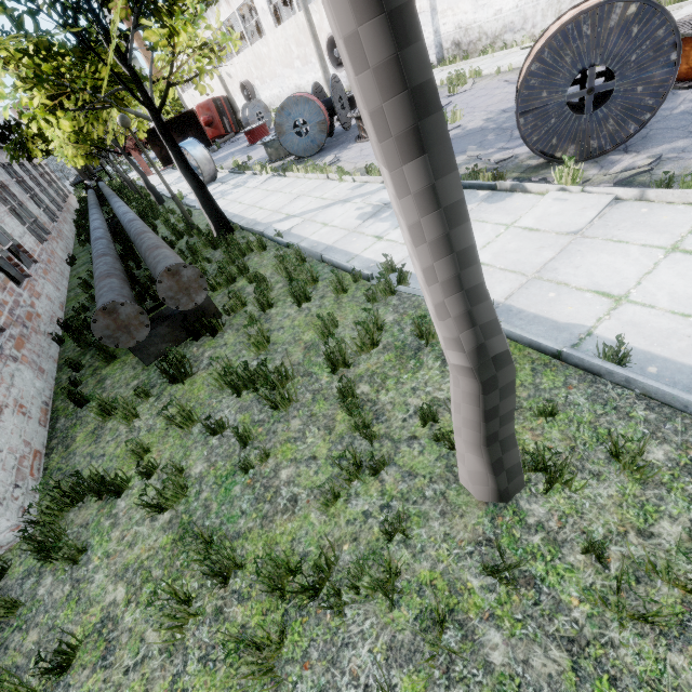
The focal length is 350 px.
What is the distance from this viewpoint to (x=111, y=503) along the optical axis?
4016 millimetres

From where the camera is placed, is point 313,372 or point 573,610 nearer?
point 573,610

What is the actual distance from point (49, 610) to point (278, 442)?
8.50ft

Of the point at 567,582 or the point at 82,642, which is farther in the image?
the point at 82,642

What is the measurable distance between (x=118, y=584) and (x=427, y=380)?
11.8 feet

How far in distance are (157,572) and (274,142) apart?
1663 centimetres

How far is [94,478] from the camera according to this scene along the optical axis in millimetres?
4062

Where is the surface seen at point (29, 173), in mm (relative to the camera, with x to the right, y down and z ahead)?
(-21138, -11526, 23125)

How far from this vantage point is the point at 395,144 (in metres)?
1.16

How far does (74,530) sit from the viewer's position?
3918 millimetres

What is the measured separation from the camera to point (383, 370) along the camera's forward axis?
4.07 metres

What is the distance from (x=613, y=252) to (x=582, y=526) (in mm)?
3378

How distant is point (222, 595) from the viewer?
9.36ft

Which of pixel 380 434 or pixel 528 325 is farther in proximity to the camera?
pixel 528 325

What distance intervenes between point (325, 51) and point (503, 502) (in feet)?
101

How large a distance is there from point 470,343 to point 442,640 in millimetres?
1920

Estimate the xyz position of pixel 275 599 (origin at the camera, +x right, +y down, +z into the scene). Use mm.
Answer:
(-512, 1833, 2502)

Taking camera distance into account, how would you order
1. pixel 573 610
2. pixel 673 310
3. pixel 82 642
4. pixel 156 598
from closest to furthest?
1. pixel 573 610
2. pixel 156 598
3. pixel 82 642
4. pixel 673 310

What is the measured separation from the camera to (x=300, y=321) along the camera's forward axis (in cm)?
544

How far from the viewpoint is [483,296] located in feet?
5.41

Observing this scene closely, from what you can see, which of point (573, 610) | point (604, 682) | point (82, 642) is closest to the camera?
point (604, 682)

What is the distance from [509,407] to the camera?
7.11 ft

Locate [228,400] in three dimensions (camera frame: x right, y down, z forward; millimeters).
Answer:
(-1573, 732, 4641)
